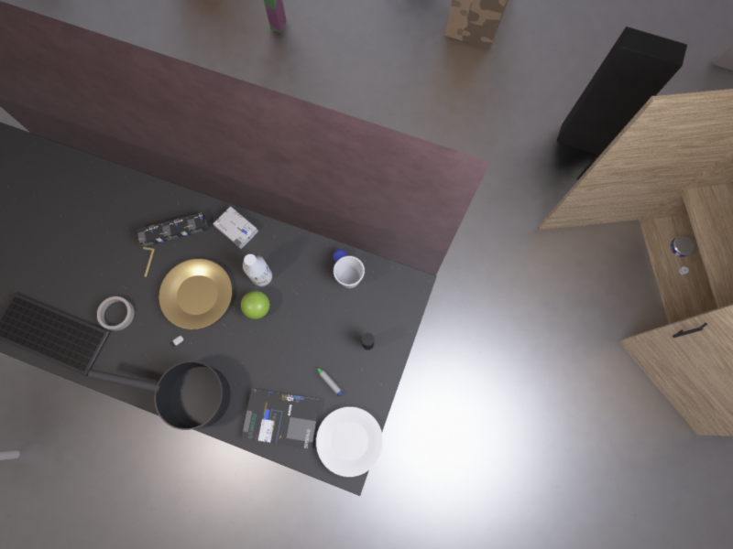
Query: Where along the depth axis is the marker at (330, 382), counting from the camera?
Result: roughly 1.40 m
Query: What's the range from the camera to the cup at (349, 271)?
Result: roughly 1.50 m
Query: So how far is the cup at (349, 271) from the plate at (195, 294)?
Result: roughly 0.44 m
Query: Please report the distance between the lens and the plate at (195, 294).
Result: roughly 1.48 m
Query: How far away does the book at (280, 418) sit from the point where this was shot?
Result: roughly 1.38 m
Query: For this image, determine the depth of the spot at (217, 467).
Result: roughly 1.97 m
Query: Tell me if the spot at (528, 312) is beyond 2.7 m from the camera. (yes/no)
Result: no
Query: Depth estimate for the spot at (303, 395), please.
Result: roughly 1.41 m
